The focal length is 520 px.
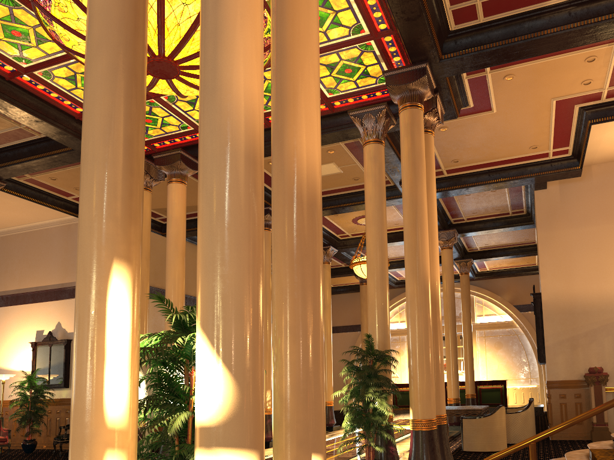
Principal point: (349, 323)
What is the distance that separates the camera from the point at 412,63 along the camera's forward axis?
7.36m

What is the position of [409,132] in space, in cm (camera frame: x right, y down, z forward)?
(84, -273, 745)

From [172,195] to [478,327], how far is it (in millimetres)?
16693

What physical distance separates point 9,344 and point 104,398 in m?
14.5

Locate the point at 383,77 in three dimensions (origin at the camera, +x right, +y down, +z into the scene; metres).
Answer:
(0.50, -3.85, 8.17)

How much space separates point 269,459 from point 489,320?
1556 centimetres

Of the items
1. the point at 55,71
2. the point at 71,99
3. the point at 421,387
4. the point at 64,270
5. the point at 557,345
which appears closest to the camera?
the point at 421,387

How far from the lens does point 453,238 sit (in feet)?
50.6

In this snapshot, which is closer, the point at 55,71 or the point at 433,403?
the point at 433,403

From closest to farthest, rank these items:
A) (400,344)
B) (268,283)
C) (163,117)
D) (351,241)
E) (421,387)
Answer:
(421,387)
(163,117)
(268,283)
(351,241)
(400,344)

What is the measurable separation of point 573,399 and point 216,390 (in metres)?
11.0

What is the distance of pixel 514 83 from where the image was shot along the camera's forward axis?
8507mm

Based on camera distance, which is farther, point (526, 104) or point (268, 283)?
point (268, 283)

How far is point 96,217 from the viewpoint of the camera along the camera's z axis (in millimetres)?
2933

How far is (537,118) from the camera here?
9672 millimetres

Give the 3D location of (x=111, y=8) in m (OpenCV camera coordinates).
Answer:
(-1.43, -1.86, 3.09)

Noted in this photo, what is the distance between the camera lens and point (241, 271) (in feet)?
8.63

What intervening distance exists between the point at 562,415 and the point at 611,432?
105 centimetres

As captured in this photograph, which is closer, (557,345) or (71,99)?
(71,99)

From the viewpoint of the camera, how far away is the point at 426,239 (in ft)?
23.9

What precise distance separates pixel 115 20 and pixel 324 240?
43.6 ft

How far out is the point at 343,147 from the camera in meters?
10.6

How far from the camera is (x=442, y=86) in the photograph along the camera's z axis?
7.97 metres
